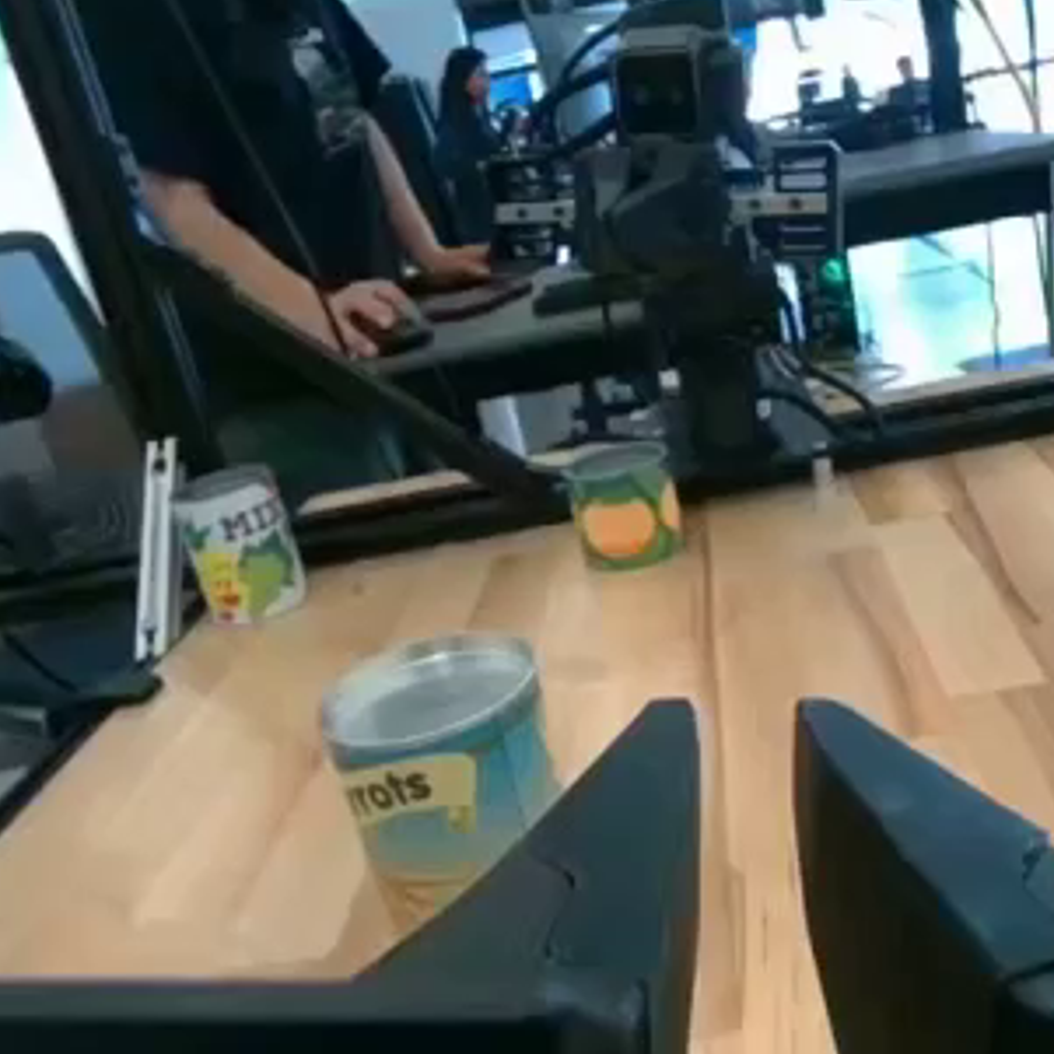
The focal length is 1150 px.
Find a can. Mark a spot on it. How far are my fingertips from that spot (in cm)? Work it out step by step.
Where the fingertips would meet: pixel (763, 741), depth: about 10.9 cm
Can: pixel (435, 737), depth: about 32.8 cm
Ahead = object depth - fingertip depth = 32.8 - 10.9 = 21.9 cm
Right of the fingertips: about -7.2 cm
Down from the fingertips: about 3.6 cm
Straight-line distance = sqrt(ahead^2 + right^2 + down^2) = sqrt(21.9^2 + (-7.2)^2 + 3.6^2) = 23.3 cm
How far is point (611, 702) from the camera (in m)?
0.525
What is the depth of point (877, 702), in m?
0.478
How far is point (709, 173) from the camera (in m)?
0.551
